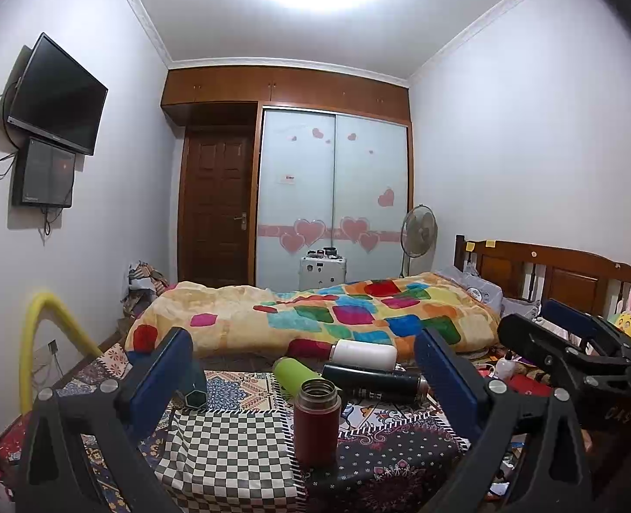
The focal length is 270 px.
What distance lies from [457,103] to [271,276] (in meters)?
2.220

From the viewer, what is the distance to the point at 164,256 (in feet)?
8.493

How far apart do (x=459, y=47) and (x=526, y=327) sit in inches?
95.67

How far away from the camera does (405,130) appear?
2455 millimetres

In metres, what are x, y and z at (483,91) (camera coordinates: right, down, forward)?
(1.196, -1.148, 1.332)

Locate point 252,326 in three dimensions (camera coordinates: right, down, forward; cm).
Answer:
(-19.4, 21.6, 78.8)

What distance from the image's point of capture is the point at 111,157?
4.397ft

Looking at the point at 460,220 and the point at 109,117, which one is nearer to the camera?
the point at 109,117

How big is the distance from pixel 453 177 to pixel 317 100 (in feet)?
4.682

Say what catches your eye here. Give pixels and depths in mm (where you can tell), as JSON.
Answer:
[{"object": "yellow foam tube", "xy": [27, 349]}, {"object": "colourful blanket", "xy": [325, 312], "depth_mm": 1031}, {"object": "dark red cup", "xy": [317, 423], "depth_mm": 273}, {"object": "patterned tablecloth", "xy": [234, 460], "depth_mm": 281}]

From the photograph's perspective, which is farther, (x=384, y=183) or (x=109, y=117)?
(x=384, y=183)

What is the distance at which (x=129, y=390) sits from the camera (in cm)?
6.3

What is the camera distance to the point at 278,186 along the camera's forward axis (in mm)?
2341

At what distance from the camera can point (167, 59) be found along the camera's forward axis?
177.1 centimetres

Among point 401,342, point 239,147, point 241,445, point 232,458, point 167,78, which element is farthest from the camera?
point 239,147

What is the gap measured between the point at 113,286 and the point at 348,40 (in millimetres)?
2715

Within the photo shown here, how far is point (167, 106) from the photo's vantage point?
202.2 cm

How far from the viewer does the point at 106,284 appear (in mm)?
1406
